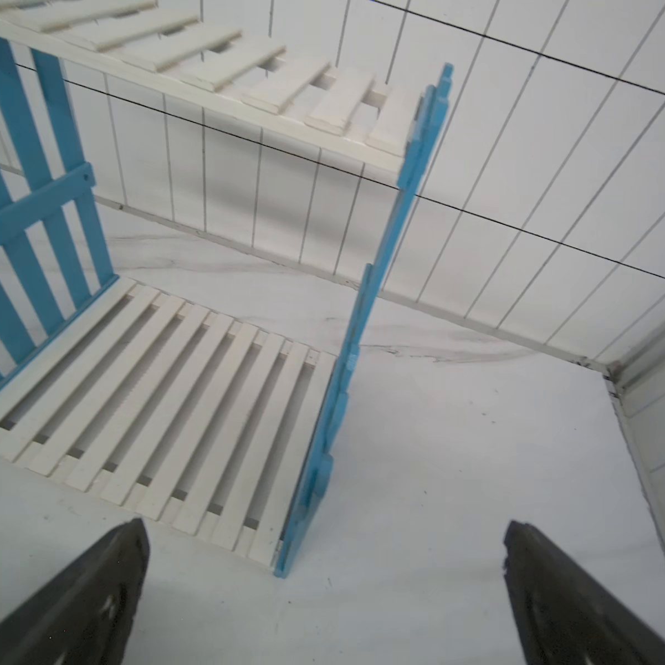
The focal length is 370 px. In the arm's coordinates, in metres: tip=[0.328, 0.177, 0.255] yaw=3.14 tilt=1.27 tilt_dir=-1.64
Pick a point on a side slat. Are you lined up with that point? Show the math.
Side slat: pixel (278, 504)
Where the gripper would land if it went straight down: below the image
Offset right in the image ≈ 0.004 m
Offset up in the image ≈ 0.104 m
Image right, in the arm's axes = (cos(yaw), sin(yaw)) = (cos(3.14), sin(3.14)) = (-1.000, 0.002)
Image up, in the arm's axes = (-sin(yaw), cos(yaw)) = (-0.002, -1.000)
Move = offset right × image right + offset up × image up = 0.004 × (-1.000, 0.002) + 0.104 × (-0.002, -1.000) = (-0.004, -0.104) m
Goal = tip + move = (0.328, 0.177) + (-0.004, -0.104) = (0.324, 0.073) m
Distance to move = √((-0.004)² + (-0.104)²) = 0.104 m
Lined up (within 0.02 m)? 0.104 ≥ 0.02, so no
